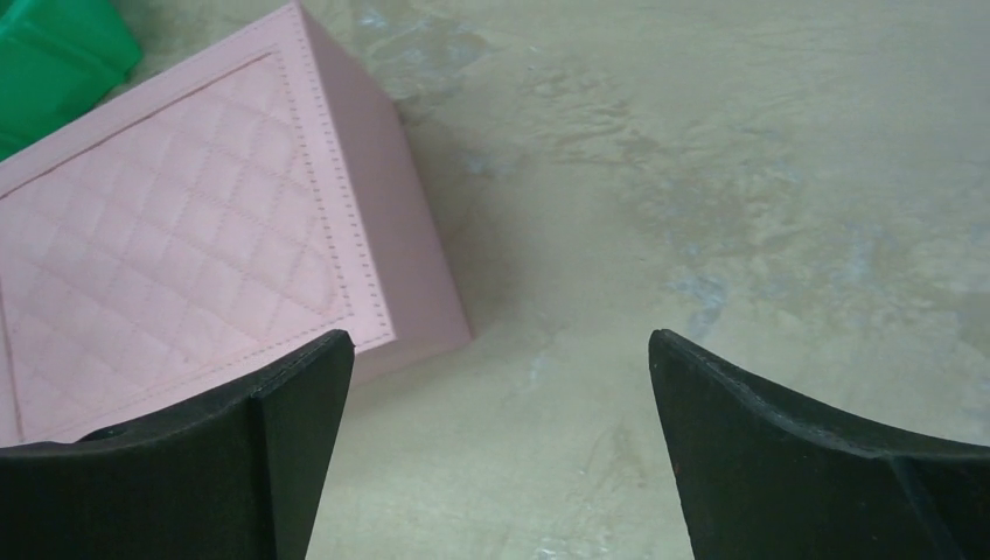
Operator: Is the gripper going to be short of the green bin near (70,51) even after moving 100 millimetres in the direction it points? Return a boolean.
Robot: True
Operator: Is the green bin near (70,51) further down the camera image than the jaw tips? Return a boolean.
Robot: False
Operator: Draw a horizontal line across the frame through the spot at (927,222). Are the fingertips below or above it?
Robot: Below
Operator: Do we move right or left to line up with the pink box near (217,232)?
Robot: Left
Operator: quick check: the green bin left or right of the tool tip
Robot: Left
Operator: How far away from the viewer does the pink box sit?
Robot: About 234 millimetres
